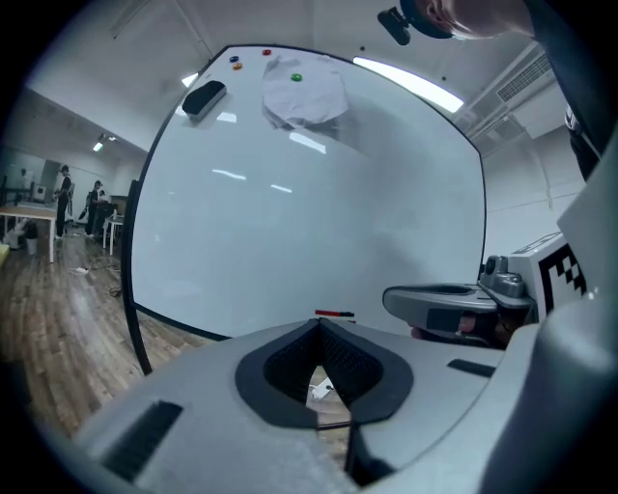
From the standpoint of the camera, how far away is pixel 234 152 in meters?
0.256

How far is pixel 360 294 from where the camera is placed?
12.66 inches

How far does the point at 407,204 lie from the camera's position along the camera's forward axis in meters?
0.328

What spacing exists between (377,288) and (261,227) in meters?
0.298

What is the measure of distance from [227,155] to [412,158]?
0.472 m

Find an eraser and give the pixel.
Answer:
(204, 96)

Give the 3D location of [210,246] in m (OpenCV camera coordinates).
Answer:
(-0.207, -0.001, 0.262)

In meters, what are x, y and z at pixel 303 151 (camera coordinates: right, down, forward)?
(-0.019, -0.204, 0.280)

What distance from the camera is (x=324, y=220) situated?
11.68 inches

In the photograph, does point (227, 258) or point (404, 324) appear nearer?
point (227, 258)

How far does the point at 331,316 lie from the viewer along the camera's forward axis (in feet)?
1.028

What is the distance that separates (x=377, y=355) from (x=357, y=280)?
27.3cm

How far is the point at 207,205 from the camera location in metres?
0.255

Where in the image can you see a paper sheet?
[304,93]

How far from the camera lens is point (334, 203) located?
29.8 centimetres

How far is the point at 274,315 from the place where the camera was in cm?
29.3

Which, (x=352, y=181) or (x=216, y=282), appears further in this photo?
(x=352, y=181)

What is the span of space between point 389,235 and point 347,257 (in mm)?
120

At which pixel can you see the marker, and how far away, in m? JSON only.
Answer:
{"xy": [334, 314], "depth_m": 0.314}
